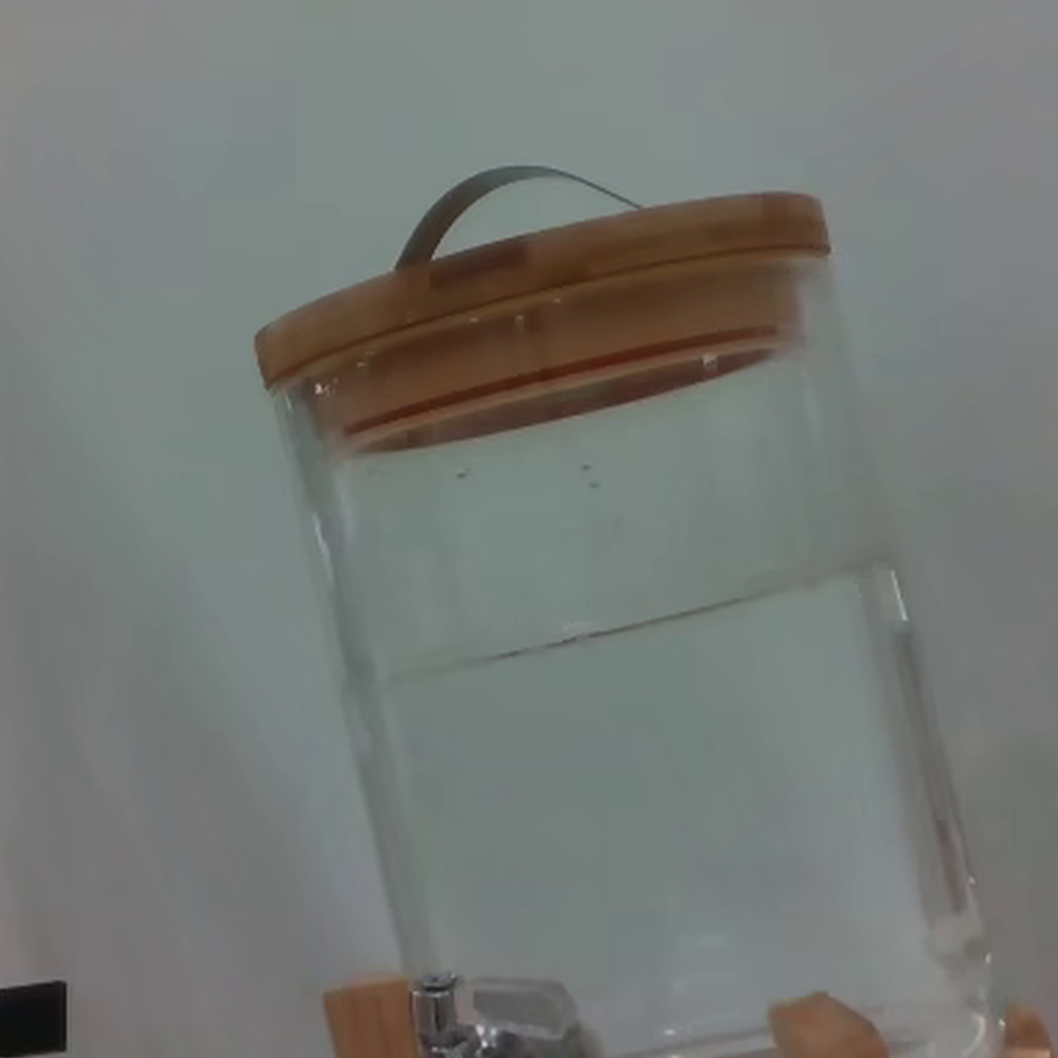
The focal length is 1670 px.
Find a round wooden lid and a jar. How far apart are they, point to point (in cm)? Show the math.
Round wooden lid: pixel (729, 231), depth ≈ 39.1 cm
Jar: pixel (655, 779), depth ≈ 39.0 cm
Offset in the image plane ≈ 12.9 cm
Depth offset = 39.1 - 39.0 = 0.1 cm
Straight-line distance = √(offset in the image plane² + depth offset²) = √(12.9² + 0.1²) = 12.9 cm
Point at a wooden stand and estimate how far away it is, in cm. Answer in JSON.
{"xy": [835, 1051], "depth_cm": 35.5}
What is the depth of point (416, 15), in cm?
71.1
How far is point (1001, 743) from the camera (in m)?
0.56
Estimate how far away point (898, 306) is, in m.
0.56
